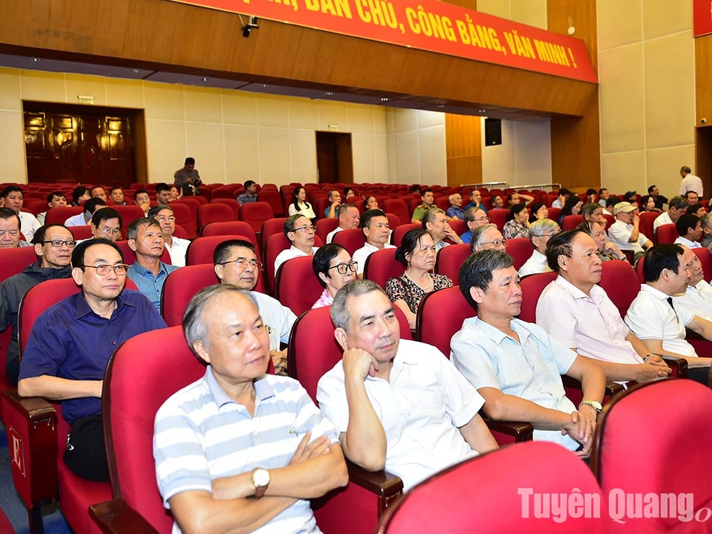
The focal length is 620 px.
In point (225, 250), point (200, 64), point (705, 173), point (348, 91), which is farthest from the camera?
point (705, 173)

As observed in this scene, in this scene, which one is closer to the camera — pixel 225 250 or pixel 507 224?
pixel 225 250

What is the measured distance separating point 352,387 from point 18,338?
1.34m

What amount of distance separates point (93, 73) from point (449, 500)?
7.89m

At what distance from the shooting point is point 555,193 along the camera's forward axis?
10.6 m

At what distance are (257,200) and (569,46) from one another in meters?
7.43

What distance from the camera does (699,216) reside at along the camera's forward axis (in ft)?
17.6

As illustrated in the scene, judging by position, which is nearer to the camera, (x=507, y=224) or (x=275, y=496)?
(x=275, y=496)

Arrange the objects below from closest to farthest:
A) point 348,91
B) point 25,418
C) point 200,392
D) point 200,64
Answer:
point 200,392
point 25,418
point 200,64
point 348,91

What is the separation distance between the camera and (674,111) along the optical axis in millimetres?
11243

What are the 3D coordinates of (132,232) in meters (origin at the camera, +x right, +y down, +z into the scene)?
(-1.21, -0.19, 3.37)

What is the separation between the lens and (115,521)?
4.34ft

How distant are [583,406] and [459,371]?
418mm

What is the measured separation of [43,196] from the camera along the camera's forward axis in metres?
7.94

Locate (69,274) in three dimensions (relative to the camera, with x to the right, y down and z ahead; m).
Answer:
(-1.37, 0.04, 2.97)

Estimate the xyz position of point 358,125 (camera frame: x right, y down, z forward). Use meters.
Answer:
(0.07, -3.58, 15.69)

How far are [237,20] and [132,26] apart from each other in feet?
4.24

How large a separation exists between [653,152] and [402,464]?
11657 mm

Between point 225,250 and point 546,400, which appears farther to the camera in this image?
point 225,250

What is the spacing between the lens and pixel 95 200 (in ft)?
16.8

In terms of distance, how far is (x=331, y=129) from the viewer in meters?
15.0

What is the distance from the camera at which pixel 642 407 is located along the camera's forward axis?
3.42 feet

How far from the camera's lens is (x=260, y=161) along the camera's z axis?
13.6m
